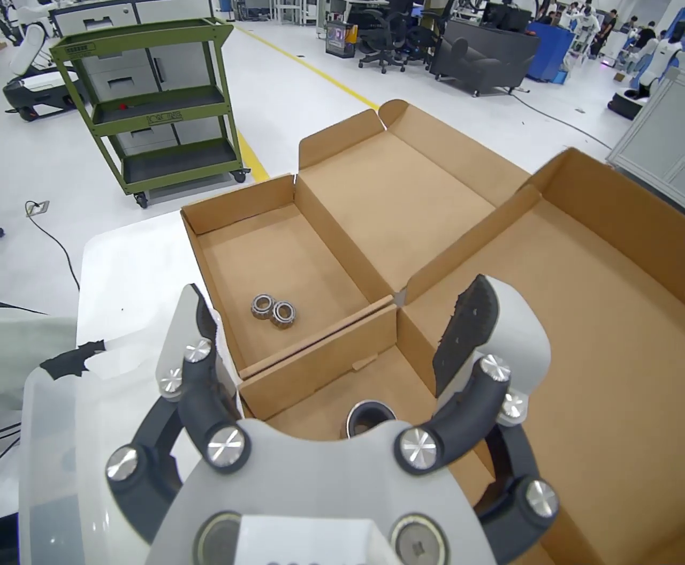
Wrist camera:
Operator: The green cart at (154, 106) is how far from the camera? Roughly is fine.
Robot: The depth is 119 centimetres.
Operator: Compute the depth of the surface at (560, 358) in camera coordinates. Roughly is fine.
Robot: The surface at (560, 358) sits about 23 centimetres away.
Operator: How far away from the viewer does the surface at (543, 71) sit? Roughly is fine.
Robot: I'd estimate 323 centimetres.
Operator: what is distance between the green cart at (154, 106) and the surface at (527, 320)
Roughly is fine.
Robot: roughly 167 centimetres
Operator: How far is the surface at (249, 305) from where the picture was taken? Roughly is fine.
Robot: It's about 39 centimetres away.
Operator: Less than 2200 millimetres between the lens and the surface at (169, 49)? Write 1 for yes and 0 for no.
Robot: 1
